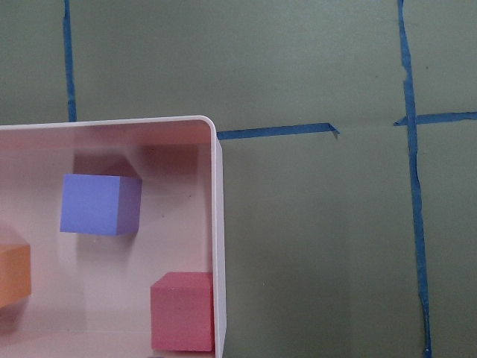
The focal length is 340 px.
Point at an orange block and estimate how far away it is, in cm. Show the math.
Pixel: (16, 275)
Opposite edges: (15, 244), (15, 301)
Span in the image = 301 − 244 = 57 px
Real span ≈ 6.6 cm
Depth = focal length × real span / span in the image = 340 × 6.6 / 57 = 39.4 cm
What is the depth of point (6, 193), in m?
0.429
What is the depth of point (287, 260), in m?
0.396
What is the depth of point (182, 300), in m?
0.344
